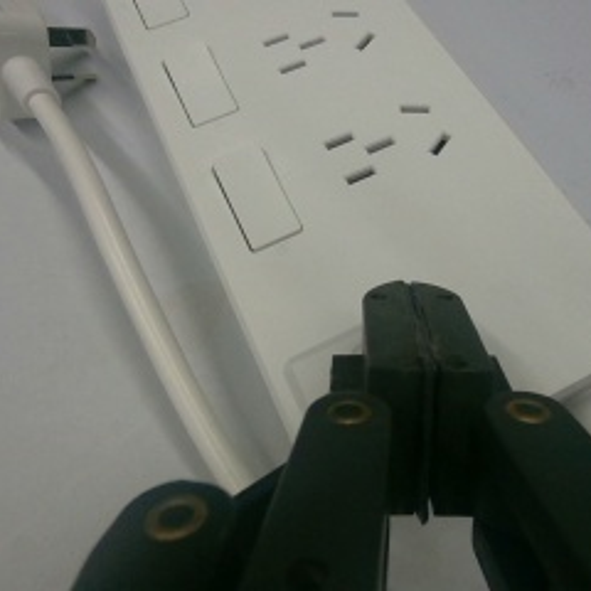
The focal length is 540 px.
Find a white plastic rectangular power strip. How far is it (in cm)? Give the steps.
Position in the image: (363, 180)
Edge pixels: (212, 252), (506, 126)
Apparent span = √((506 − 212)² + (252 − 126)²) = 320 px
Physical span ≈ 8.2 cm
Depth = focal length × physical span ÷ apparent span = 540 × 8.2 ÷ 320 = 13.8 cm
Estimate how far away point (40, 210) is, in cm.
16.5
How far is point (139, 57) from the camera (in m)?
0.158
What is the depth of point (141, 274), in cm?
12.5
